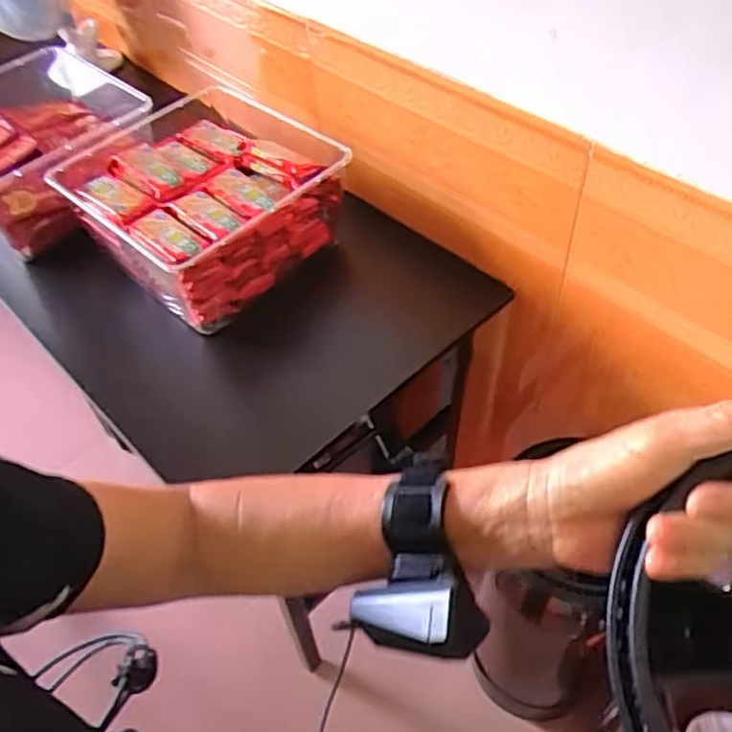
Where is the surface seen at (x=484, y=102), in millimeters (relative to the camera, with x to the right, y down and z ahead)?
(131, -291, 766)

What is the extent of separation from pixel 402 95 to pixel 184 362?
17.55 inches

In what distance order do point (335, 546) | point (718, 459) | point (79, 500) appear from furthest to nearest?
point (335, 546)
point (79, 500)
point (718, 459)

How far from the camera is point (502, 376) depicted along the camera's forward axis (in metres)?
1.130

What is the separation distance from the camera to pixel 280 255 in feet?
2.985

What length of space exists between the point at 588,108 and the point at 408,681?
1.051 metres

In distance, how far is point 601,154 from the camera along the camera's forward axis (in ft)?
2.299

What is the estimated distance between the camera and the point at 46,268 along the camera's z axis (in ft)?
3.185

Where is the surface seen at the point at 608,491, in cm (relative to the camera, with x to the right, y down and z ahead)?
(10.9, 5.6, 31.0)

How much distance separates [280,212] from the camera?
2.791ft

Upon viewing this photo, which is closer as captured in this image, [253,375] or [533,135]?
[533,135]

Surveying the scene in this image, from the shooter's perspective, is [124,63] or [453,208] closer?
[453,208]

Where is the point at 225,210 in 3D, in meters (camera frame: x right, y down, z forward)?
(-0.169, -0.187, 0.832)

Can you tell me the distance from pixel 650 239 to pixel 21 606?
658 millimetres

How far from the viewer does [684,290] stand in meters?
0.730

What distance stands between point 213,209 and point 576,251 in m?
0.429

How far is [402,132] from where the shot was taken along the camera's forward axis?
0.902m

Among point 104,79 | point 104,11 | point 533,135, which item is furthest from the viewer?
point 104,11

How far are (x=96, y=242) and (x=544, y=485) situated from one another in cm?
79.3

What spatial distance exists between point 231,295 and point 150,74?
611 millimetres

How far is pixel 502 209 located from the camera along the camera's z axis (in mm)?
854

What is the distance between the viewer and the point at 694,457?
0.298 m
